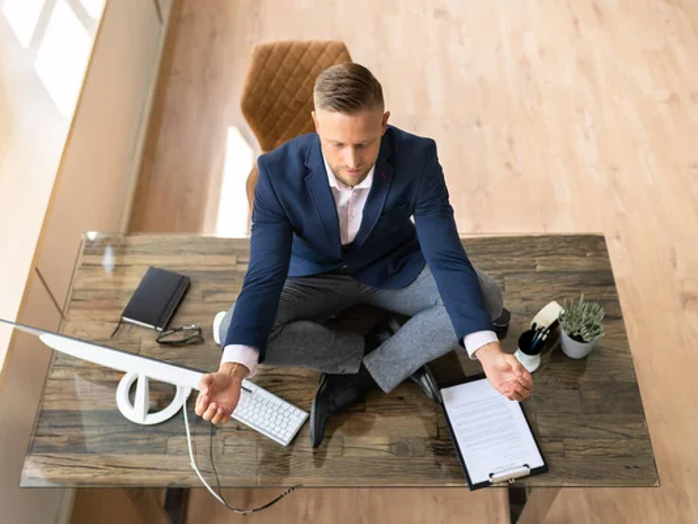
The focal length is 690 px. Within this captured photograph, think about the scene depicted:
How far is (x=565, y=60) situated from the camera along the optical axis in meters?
3.43

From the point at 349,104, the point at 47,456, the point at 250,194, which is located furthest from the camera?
the point at 250,194

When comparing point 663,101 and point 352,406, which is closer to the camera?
point 352,406

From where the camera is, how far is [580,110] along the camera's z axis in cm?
324

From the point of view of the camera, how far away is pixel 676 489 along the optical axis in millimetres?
2269

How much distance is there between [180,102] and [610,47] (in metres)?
2.15

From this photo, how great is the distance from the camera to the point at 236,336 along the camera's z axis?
5.49 ft

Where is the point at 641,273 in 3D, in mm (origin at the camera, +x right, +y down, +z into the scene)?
(1156, 44, 2754)

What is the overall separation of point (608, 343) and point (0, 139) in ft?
6.66

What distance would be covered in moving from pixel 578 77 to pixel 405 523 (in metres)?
2.27

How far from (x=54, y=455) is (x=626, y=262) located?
2181 millimetres

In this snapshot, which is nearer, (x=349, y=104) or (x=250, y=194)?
(x=349, y=104)

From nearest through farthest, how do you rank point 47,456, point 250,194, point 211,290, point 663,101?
1. point 47,456
2. point 211,290
3. point 250,194
4. point 663,101

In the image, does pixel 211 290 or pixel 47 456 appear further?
pixel 211 290

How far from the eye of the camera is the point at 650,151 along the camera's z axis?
3.10m

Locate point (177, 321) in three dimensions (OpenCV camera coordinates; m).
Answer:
(-0.49, 0.17, 1.98)

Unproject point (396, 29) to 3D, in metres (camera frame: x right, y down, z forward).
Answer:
(0.24, -1.19, 3.56)

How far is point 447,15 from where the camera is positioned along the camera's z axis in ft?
11.9

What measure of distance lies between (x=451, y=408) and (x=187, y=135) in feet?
6.49

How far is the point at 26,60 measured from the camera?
254cm

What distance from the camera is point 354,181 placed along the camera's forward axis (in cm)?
165

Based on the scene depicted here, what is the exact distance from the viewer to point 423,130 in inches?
125

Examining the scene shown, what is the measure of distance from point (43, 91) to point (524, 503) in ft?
7.07
